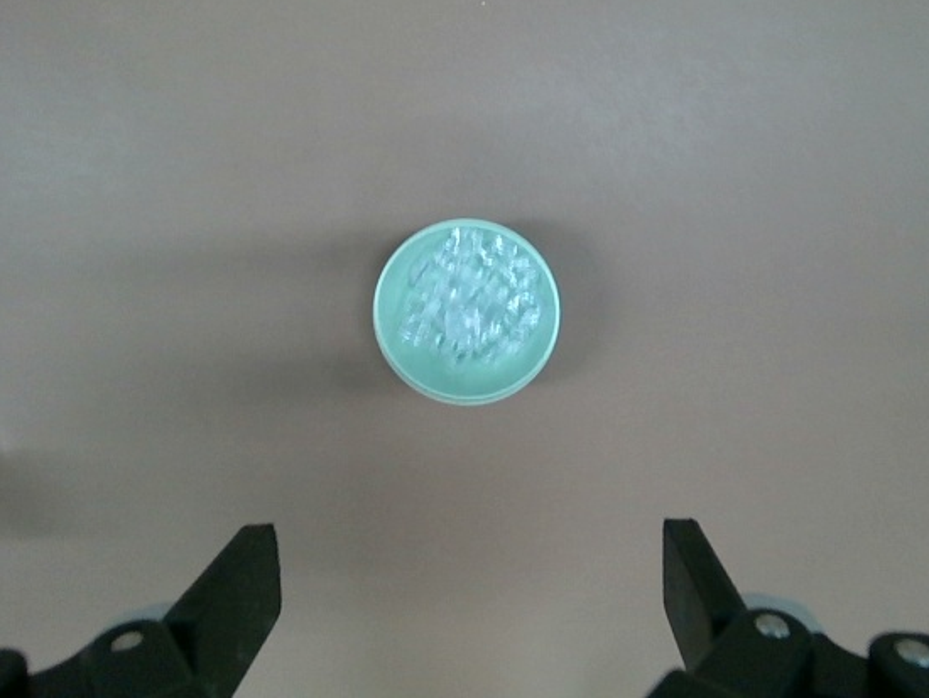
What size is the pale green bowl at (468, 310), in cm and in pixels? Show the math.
True size ≈ 14.0 cm
Edges: (466, 218), (466, 404)
Apparent size = 404 - 218 = 186 px
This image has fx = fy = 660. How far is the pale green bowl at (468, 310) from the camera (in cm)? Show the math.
Distance = focal length · true size / apparent size = 660 · 14.0 / 186 = 49.7 cm
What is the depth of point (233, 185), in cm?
51.0
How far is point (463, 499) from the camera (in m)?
0.555
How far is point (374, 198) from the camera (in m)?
0.510
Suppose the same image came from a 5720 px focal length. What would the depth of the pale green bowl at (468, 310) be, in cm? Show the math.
Distance = focal length · true size / apparent size = 5720 · 14.0 / 186 = 430.5 cm
